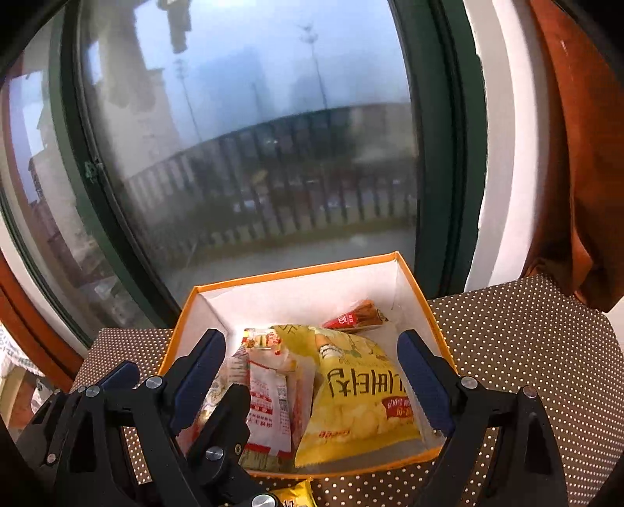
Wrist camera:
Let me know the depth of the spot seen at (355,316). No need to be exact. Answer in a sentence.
Looking through the camera, the spot seen at (355,316) is about 282 mm away.
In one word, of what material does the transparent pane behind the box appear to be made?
Glass
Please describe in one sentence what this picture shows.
A robotic gripper is positioned before an orange-edged white box of packaged snacks, which rests on a brown dotted cloth beside a window.
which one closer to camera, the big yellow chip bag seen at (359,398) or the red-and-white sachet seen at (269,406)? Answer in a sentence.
Weighing the big yellow chip bag seen at (359,398) against the red-and-white sachet seen at (269,406) for camera distance, the nearer is the big yellow chip bag.
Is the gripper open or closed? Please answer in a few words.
It is open.
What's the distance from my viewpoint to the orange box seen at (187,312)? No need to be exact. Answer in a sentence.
From the viewpoint of this photo, the orange box seen at (187,312) is 289 mm away.
